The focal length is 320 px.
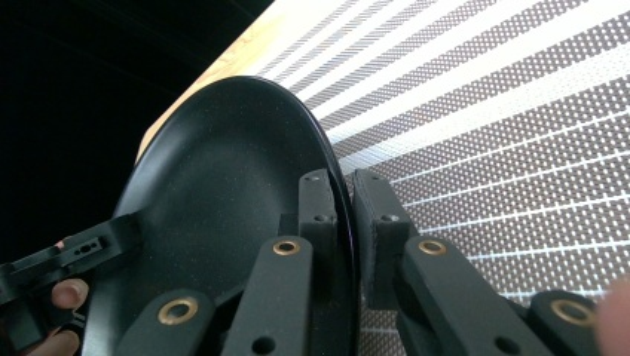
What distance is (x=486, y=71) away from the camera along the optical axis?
0.444 ft

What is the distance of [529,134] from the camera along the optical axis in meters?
0.116

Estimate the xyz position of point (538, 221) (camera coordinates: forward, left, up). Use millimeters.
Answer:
(106, -74, -14)

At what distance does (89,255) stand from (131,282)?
0.032 m

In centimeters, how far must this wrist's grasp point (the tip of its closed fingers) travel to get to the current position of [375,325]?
6.2

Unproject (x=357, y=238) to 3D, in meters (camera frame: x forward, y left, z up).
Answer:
(0.091, -0.012, -0.017)

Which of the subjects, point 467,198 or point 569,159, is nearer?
point 569,159

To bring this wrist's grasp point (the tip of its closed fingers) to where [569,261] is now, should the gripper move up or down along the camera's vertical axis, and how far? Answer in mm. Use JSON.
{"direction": "down", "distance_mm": 17}

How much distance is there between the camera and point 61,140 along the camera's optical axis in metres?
1.043

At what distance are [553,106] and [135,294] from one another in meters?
0.246

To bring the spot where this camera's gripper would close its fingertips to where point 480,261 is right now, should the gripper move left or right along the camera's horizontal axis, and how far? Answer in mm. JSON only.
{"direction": "right", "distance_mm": 51}

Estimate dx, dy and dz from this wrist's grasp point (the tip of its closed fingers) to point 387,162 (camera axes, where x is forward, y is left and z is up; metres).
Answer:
(0.047, -0.027, 0.016)

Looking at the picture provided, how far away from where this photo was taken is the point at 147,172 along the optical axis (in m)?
0.240

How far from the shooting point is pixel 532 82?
0.121 metres

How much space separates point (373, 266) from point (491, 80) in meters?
0.101

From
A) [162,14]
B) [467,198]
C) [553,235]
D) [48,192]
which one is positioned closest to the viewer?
[553,235]

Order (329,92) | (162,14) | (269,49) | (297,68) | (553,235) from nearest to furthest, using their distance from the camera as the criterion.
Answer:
(553,235) < (329,92) < (297,68) < (269,49) < (162,14)

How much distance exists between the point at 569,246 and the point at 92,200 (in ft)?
4.296

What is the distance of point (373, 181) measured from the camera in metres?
0.095

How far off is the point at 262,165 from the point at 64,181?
1.174 m

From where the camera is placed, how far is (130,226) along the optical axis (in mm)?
217

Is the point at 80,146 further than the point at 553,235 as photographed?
Yes

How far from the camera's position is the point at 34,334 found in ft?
0.602

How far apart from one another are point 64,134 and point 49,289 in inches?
43.66

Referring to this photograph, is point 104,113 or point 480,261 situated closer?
point 480,261

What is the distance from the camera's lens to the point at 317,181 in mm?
98

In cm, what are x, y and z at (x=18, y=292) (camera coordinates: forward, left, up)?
(17.4, 16.0, -6.2)
